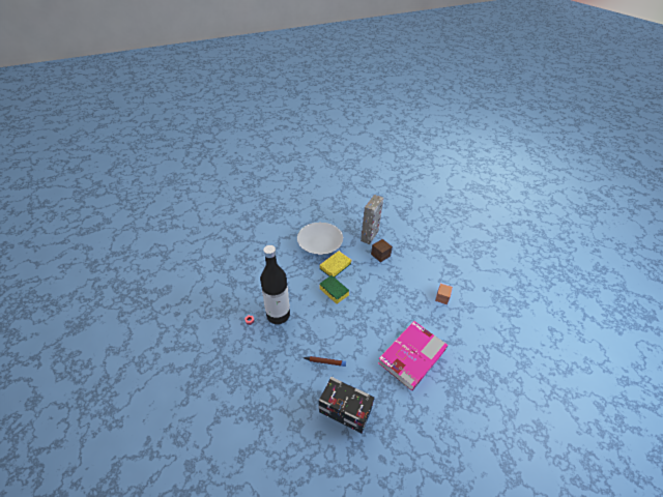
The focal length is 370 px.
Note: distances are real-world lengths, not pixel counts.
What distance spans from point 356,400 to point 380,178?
1.092 meters

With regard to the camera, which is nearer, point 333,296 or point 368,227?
point 333,296

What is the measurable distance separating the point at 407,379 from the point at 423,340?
0.140m

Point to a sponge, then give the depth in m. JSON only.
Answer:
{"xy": [334, 289], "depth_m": 1.249}

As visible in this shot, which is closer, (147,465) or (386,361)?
(147,465)

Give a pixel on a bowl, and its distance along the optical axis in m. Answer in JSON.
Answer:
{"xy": [320, 238], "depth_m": 1.456}

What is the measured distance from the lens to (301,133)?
204.0 centimetres

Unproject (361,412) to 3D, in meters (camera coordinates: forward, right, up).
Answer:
(0.922, 0.073, -0.404)

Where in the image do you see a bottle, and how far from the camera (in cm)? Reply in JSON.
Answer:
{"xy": [275, 289], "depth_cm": 105.8}

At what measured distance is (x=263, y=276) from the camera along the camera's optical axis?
1050mm

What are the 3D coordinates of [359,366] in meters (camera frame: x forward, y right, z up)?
(1.091, 0.083, -0.342)

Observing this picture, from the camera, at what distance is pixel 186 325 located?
1.173 metres

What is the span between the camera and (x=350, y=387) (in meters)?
0.965

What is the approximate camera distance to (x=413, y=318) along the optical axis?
3.975ft

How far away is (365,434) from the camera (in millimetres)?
960

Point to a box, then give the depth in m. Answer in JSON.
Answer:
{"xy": [346, 404], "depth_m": 0.935}

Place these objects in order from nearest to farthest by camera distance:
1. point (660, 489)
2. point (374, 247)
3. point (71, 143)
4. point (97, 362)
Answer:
point (660, 489), point (97, 362), point (374, 247), point (71, 143)

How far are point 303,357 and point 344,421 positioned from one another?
0.219 metres

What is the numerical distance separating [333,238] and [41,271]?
103.6 cm

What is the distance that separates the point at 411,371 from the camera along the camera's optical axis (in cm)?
105.5

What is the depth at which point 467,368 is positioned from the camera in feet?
3.591
